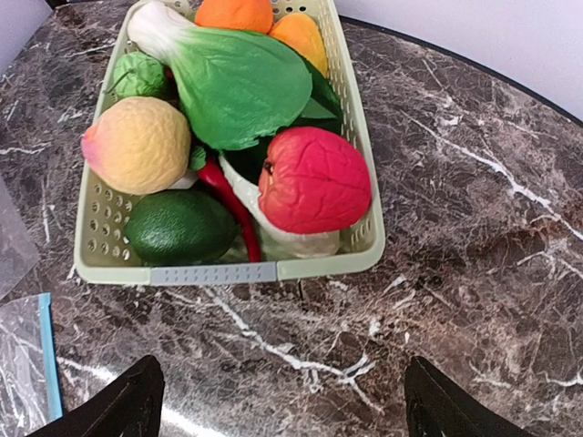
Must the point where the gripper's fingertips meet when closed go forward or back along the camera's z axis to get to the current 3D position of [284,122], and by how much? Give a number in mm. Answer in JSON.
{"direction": "forward", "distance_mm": 73}

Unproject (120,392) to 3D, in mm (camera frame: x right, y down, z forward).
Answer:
(-43, 46, 67)

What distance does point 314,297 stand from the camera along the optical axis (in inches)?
9.88

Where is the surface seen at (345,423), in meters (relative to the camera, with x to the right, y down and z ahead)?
(0.053, 0.172, 0.220)

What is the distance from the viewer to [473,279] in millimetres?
243

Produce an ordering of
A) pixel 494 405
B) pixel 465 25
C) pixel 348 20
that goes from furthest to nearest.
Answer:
pixel 348 20 → pixel 465 25 → pixel 494 405

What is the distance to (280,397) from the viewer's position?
0.231m

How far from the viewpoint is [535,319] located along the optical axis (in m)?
0.226

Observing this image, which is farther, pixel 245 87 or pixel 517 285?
pixel 517 285

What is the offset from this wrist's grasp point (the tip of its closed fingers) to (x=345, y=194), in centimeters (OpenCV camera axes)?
(3.3, -6.5, 6.9)

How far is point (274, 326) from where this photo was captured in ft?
0.811

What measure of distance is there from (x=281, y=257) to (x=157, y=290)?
11.7 centimetres

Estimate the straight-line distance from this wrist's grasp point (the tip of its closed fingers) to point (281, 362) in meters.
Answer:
0.159

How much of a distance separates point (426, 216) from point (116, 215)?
0.892ft

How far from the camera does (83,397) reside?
236 millimetres

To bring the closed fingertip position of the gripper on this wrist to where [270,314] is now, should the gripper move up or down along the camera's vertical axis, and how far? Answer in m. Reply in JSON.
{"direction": "down", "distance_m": 0.027}

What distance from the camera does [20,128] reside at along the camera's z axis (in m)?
0.334

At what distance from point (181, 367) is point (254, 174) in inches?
7.00

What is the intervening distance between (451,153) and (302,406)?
10.71 inches

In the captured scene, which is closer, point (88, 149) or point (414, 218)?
point (88, 149)

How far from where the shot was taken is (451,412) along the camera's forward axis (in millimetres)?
61

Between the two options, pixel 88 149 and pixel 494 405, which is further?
pixel 494 405

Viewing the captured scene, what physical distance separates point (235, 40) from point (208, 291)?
7.93 inches

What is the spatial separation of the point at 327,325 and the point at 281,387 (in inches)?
2.57

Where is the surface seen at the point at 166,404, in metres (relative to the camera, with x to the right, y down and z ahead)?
(-0.105, 0.166, 0.233)

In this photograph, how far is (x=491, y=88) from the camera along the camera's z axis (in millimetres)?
295

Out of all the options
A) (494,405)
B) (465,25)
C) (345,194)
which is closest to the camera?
(345,194)
